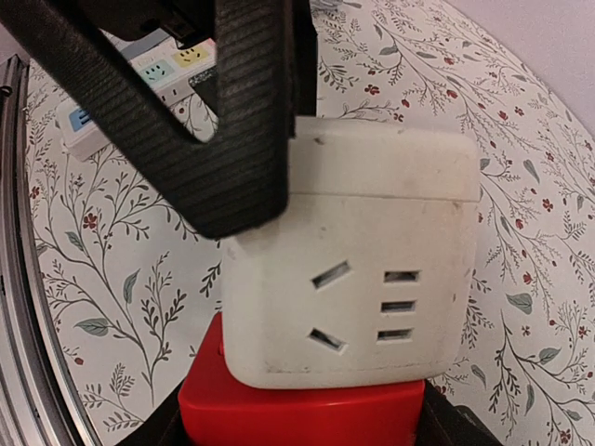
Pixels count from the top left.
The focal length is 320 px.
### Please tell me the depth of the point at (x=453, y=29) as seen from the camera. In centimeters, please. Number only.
40.6

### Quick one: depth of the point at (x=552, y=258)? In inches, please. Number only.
9.8

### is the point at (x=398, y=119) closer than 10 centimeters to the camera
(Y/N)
N

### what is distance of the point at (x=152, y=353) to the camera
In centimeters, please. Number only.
20.1

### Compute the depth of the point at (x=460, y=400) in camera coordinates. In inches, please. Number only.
7.7

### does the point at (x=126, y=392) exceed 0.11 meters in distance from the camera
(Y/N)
Y

